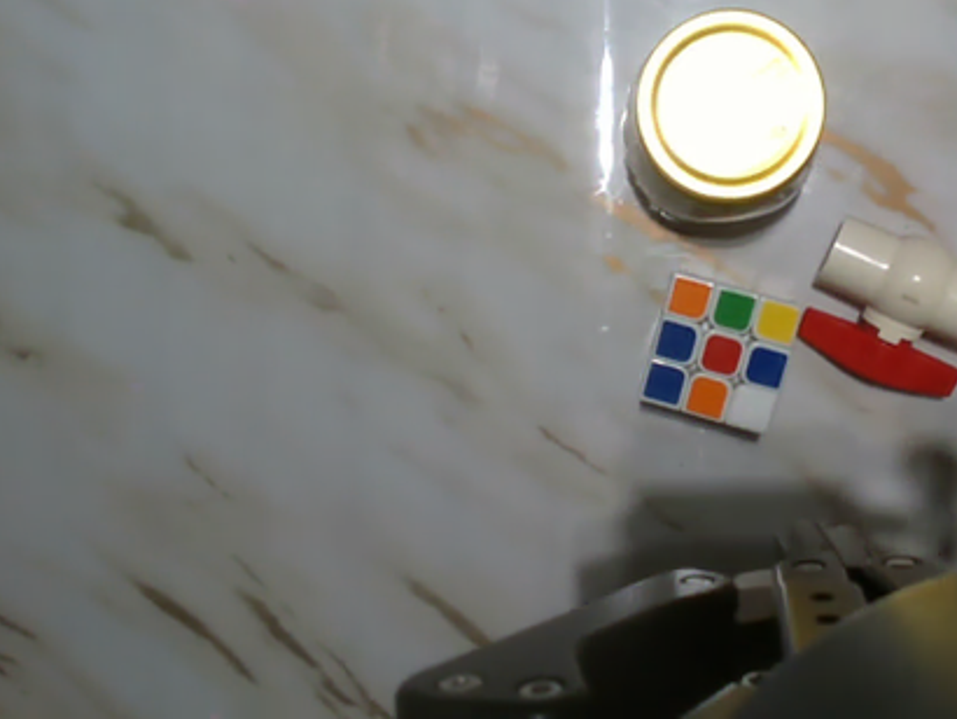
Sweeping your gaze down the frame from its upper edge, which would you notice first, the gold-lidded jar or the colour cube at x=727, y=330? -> the gold-lidded jar
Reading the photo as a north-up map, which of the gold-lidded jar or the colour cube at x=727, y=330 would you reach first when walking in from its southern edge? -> the colour cube
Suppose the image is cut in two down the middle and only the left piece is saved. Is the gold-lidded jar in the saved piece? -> no
